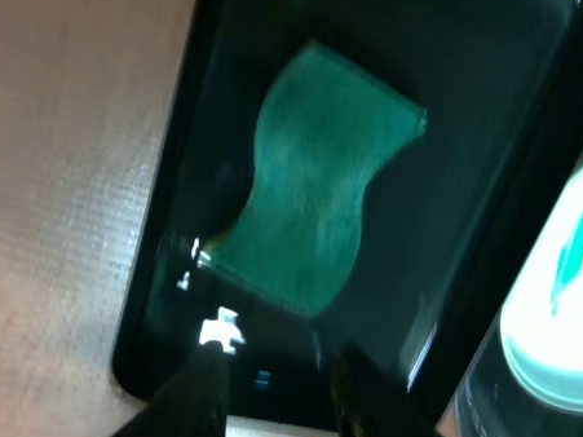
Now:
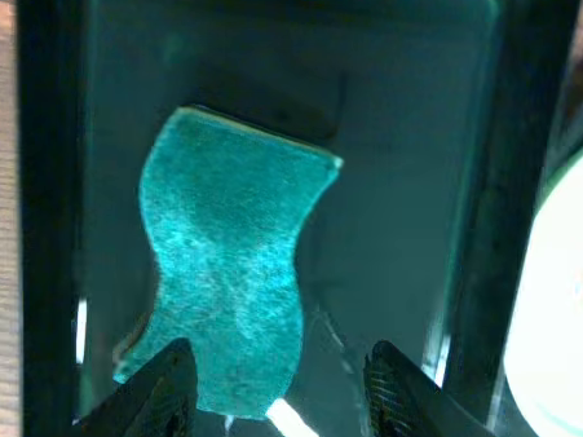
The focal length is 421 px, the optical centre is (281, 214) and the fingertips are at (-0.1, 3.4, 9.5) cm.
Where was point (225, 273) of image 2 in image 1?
[316, 193]
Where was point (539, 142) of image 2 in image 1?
[577, 144]
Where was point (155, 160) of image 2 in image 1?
[284, 80]
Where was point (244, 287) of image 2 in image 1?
[328, 208]
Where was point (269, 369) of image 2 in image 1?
[327, 280]
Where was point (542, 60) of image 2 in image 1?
out of view
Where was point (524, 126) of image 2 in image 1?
[565, 127]
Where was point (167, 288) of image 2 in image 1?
[262, 198]
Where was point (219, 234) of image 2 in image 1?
[320, 160]
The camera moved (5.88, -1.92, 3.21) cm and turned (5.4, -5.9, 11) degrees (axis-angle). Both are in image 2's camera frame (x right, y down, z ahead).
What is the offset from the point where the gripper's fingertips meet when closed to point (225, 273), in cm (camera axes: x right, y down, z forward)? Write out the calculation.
In image 1: (316, 193)
Lens distortion: small
Corrected for the turn = (316, 193) rotated by (-5.4, 5.9, -11) degrees = (359, 222)
Disparity in x = 359 - 225 = 134 px
Pixels from centre = 359 - 281 = 78 px
Depth = (focal length * move right - pixels from centre * move ahead) / disparity = (421 * 5.88 - 78 * 3.21) / 134 = (2475.48 - 250.38) / 134 = 2225.1 / 134 = 16.6 cm
Right of the camera = (x - centre x) * depth / focal length = (225 - 281) * 16.6 / 421 = -2.2 cm
Down from the camera = (y - centre y) * depth / focal length = (273 - 214) * 16.6 / 421 = 2.3 cm
From the fingertips = (right, down, depth) - fingertips = (-2.2, 2.3, 16.6) - (-0.1, 3.4, 9.5) = (-2.1, -1.1, 7.1) cm
If I closed now, would that point be between the fingertips? no
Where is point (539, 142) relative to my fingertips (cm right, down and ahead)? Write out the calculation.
In image 1: (577, 144)
Lens distortion: small
Corrected for the turn = (577, 144) rotated by (-5.4, 5.9, -11) degrees = (624, 117)
Disparity in x = 624 - 539 = 85 px
Pixels from centre = 624 - 281 = 343 px
Depth = (focal length * move right - pixels from centre * move ahead) / disparity = (421 * 5.88 - 343 * 3.21) / 85 = (2475.48 - 1101.03) / 85 = 1374.45 / 85 = 16.2 cm
Right of the camera ≈ 10.1 cm
Down from the camera ≈ -2.8 cm
From the fingertips = (right, down, depth) - fingertips = (10.1, -2.8, 16.2) - (-0.1, 3.4, 9.5) = (10.2, -6.2, 6.7) cm
If I closed now, would that point be between the fingertips? no
